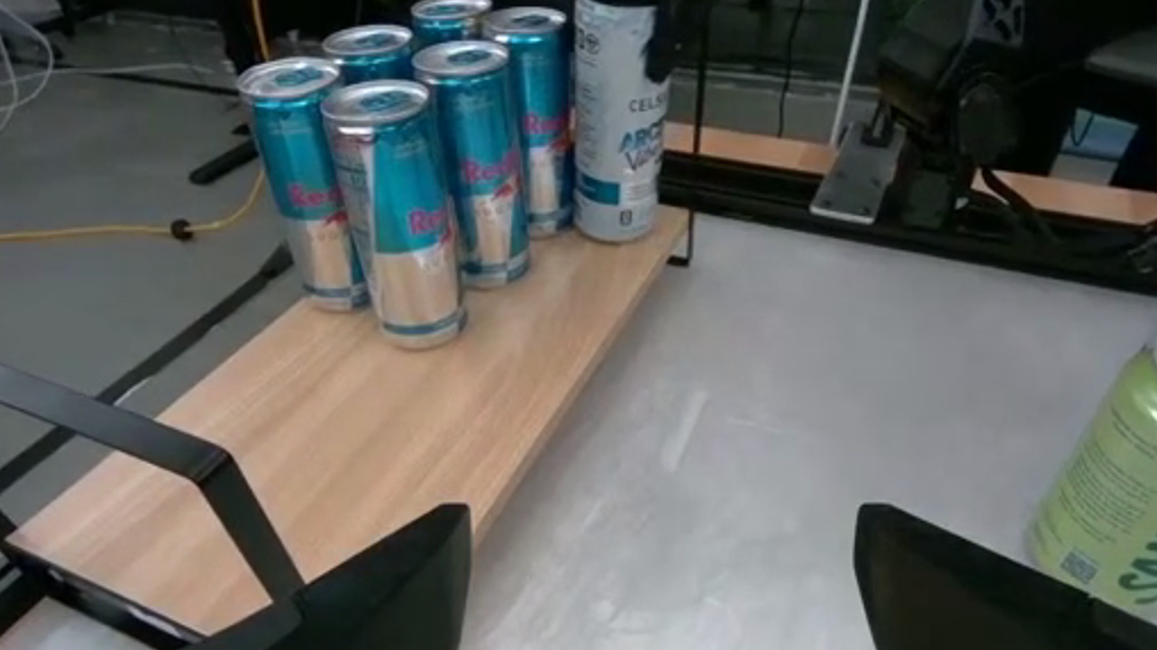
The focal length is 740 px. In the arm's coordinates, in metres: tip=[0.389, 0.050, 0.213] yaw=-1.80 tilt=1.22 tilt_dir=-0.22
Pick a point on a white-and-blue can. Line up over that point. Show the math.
White-and-blue can: at (282, 87)
Going straight down, the gripper lands: below the image
Offset right in the image ≈ -0.165 m
Offset up in the image ≈ 0.306 m
Image right, in the arm's axes = (cos(yaw), sin(yaw)) = (cos(-1.80), sin(-1.80)) = (-0.227, -0.974)
Image up, in the arm's axes = (-sin(yaw), cos(yaw)) = (0.974, -0.227)
Move = offset right · image right + offset up · image up = -0.165 · (-0.227, -0.974) + 0.306 · (0.974, -0.227) = (0.335, 0.091) m
New position = tip + move = (0.389, 0.050) + (0.335, 0.091) = (0.724, 0.141) m
Distance to move = √(0.335² + 0.091²) = 0.347 m
Lined up to begin with (within 0.02 m)? 0.347 ≥ 0.02, so no
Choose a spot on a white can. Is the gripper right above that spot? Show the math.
White can: at (621, 101)
Going straight down, the gripper lands: below the image
Offset right in the image ≈ 0.005 m
Offset up in the image ≈ 0.365 m
Image right, in the arm's axes = (cos(yaw), sin(yaw)) = (cos(-1.80), sin(-1.80)) = (-0.227, -0.974)
Image up, in the arm's axes = (-sin(yaw), cos(yaw)) = (0.974, -0.227)
Move = offset right · image right + offset up · image up = 0.005 · (-0.227, -0.974) + 0.365 · (0.974, -0.227) = (0.354, -0.088) m
New position = tip + move = (0.389, 0.050) + (0.354, -0.088) = (0.743, -0.038) m
Distance to move = √(0.354² + (-0.088)²) = 0.365 m
Lined up (within 0.02 m)? 0.365 ≥ 0.02, so no
